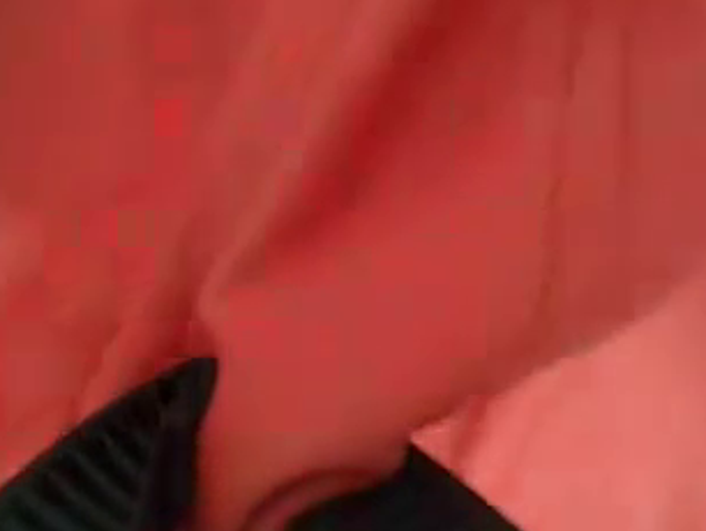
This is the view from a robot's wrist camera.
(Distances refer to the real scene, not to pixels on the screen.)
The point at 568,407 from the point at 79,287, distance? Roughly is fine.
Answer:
3 inches.
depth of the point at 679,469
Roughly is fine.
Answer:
7 inches.
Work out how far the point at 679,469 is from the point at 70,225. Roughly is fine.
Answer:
4 inches.
